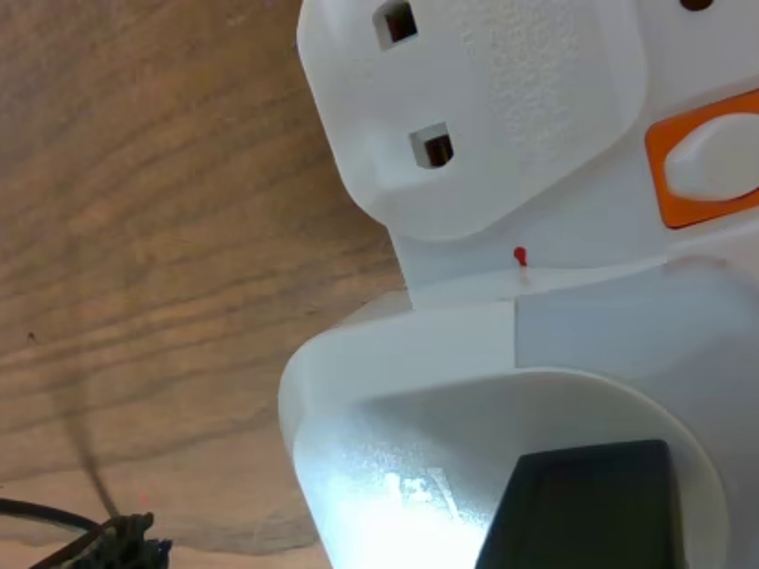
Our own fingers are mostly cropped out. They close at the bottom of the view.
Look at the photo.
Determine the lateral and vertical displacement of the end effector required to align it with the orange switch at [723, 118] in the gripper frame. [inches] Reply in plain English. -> Shift 1.6 inches right and 2.5 inches up.
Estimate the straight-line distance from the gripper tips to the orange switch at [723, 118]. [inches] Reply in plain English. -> Close to 3.0 inches.
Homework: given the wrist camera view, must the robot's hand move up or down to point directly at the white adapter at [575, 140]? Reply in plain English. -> Up in the wrist-cam view.
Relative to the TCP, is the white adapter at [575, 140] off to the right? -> Yep.
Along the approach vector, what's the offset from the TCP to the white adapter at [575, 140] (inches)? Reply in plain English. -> The white adapter at [575, 140] is 0.6 inches ahead.
